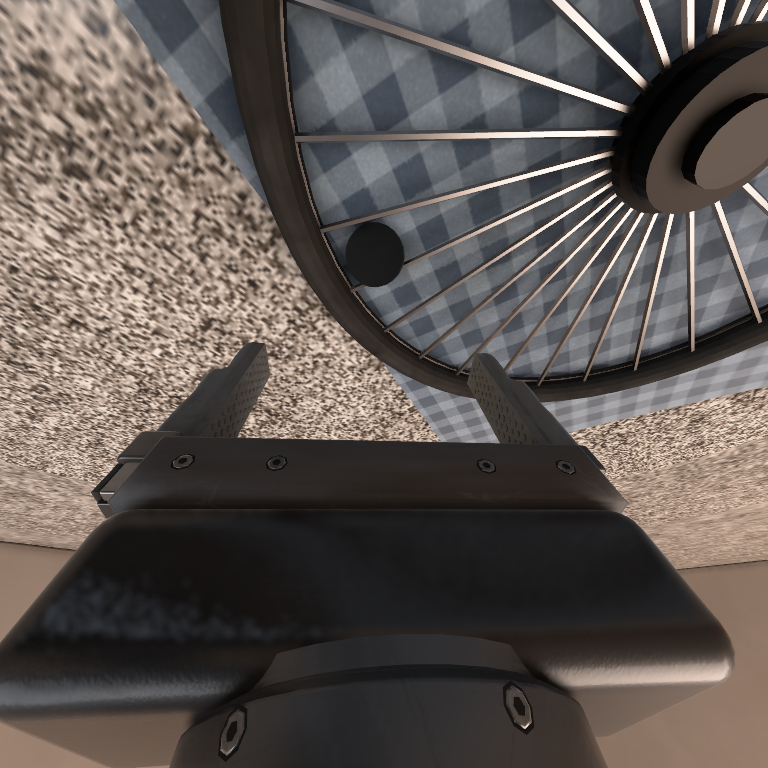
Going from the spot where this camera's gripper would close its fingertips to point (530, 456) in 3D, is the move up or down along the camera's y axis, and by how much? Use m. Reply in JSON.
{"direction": "down", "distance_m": 0.030}

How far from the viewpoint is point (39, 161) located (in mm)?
234

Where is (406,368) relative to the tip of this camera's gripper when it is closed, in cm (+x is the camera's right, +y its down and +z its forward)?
(3.5, -0.8, 20.9)

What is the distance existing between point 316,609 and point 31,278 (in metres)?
0.47

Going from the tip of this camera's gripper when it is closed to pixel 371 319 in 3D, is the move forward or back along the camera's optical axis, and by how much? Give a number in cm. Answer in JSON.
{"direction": "forward", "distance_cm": 16.9}

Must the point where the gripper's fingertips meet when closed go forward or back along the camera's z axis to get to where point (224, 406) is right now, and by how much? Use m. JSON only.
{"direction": "back", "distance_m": 0.055}

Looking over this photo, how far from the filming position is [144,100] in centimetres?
20.9

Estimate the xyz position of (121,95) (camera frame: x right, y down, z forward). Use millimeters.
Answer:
(-183, -201, 207)

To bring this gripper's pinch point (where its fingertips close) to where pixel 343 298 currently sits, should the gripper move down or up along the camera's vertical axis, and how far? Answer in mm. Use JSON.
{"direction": "up", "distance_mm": 75}

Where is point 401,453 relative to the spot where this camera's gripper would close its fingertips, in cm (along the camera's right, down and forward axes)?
(1.1, 2.8, -8.9)

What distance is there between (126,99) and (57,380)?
411mm

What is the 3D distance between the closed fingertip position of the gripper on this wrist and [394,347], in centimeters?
19.5

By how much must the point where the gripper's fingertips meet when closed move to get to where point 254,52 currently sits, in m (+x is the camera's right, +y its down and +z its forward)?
(-0.067, -0.178, 0.006)

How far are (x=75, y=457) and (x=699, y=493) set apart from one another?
157.8cm

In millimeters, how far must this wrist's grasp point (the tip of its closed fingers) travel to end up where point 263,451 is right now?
98

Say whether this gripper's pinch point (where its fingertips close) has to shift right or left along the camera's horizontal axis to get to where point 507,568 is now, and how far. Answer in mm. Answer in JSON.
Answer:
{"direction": "right", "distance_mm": 28}

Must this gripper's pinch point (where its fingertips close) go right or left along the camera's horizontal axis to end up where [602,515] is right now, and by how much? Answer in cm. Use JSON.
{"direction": "right", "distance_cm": 5.3}

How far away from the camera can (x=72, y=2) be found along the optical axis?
0.579 feet

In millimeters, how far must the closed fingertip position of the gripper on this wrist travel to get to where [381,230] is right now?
165

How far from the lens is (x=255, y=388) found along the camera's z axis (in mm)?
141
